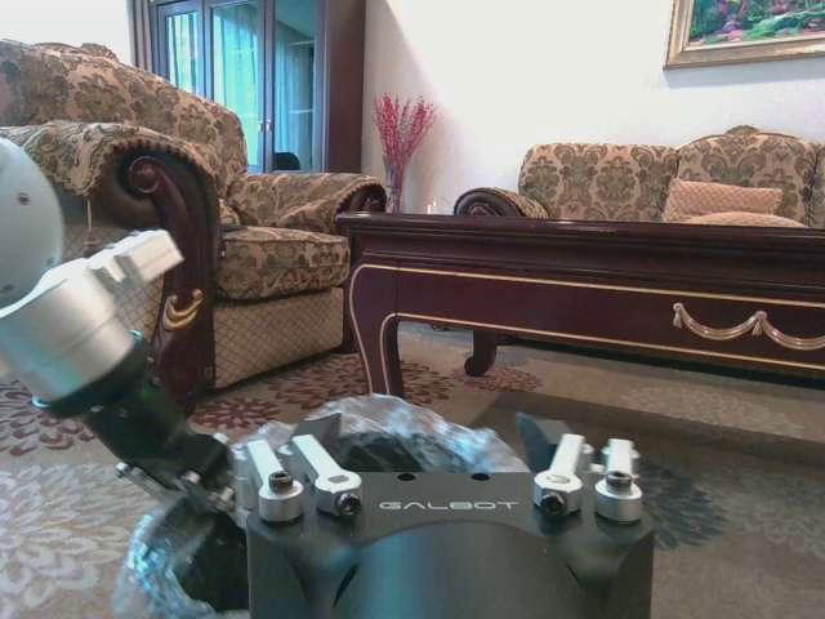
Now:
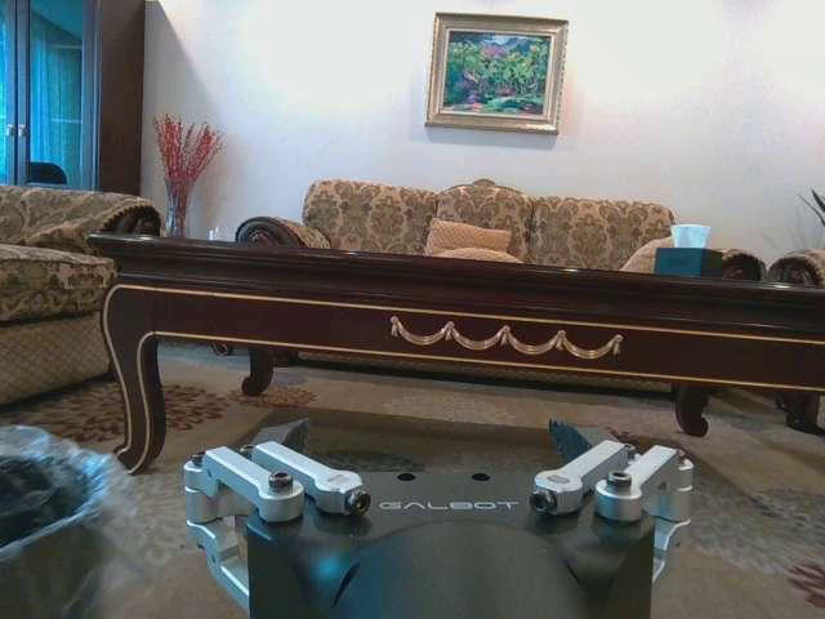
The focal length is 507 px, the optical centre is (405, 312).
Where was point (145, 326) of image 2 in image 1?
[388, 307]
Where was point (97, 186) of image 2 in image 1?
[326, 169]
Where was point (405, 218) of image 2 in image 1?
[637, 181]
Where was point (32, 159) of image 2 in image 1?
[276, 149]
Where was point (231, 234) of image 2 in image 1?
[449, 207]
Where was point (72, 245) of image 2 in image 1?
[313, 225]
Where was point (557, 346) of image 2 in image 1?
out of view
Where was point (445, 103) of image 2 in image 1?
[692, 38]
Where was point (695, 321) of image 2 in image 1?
out of view
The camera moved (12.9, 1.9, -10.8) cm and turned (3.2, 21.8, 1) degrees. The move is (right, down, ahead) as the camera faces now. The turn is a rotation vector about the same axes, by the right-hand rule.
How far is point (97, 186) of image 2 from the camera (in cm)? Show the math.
Same point in image 1: (326, 169)
Lens distortion: small
Corrected for the turn = (326, 169) rotated by (-3.2, -21.8, -1) degrees = (105, 184)
Shift in x = 105 - 97 = 8 px, too small to triangulate
Depth ≈ 285.2 cm
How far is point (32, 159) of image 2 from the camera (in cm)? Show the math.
Same point in image 1: (276, 149)
Lens distortion: small
Corrected for the turn = (276, 149) rotated by (-3.2, -21.8, -1) degrees = (37, 156)
Shift in x = 37 - 32 = 5 px, too small to triangulate
Depth ≈ 290.9 cm
